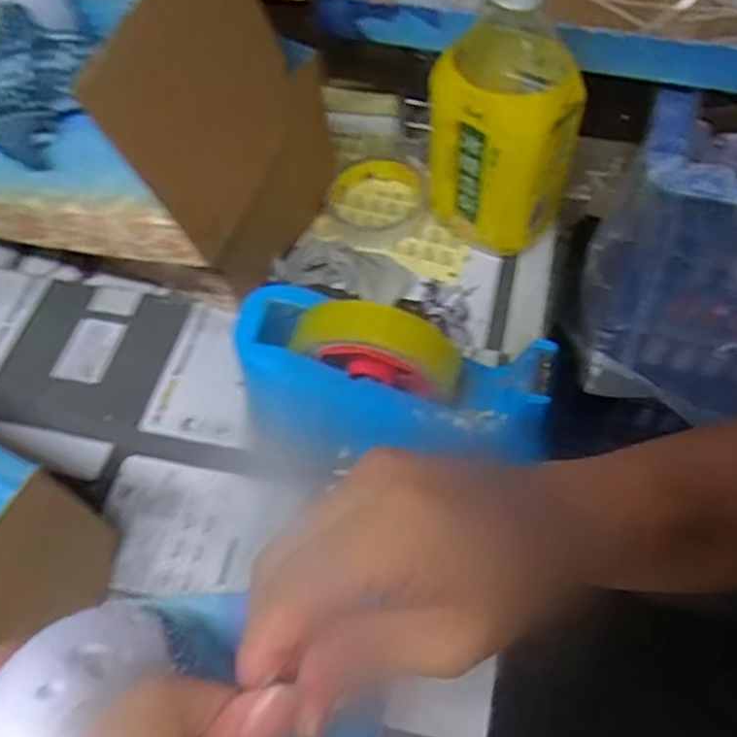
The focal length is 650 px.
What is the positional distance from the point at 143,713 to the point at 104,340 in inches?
15.86

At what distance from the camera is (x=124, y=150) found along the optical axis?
1.176 feet

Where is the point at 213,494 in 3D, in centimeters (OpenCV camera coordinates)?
(-10.6, 8.7, 44.6)

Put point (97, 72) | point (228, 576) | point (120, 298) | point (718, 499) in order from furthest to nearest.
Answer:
point (120, 298) > point (228, 576) > point (97, 72) > point (718, 499)

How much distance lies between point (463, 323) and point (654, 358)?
8.61 inches

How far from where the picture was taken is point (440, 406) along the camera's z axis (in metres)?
0.39

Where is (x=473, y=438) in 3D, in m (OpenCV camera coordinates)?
(0.064, 0.043, 0.390)

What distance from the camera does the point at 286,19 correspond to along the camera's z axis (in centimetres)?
53.3

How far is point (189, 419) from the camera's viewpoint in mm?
480

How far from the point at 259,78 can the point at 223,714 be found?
409 mm

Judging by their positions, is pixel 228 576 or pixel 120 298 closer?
pixel 228 576

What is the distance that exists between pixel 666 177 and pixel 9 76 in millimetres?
451

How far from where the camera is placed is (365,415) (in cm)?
38.9

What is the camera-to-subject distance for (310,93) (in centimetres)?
51.3

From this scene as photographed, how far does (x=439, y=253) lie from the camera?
552 millimetres

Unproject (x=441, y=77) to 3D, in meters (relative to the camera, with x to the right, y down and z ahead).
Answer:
(0.049, -0.190, 0.442)

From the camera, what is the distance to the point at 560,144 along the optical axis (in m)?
0.46

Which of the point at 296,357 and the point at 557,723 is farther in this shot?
the point at 557,723

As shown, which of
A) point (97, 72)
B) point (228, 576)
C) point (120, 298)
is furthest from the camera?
point (120, 298)

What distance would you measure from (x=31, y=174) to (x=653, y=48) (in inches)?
17.22

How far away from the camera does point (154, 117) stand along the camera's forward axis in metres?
0.39

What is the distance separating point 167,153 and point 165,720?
0.33 m

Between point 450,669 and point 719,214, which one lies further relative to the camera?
point 719,214
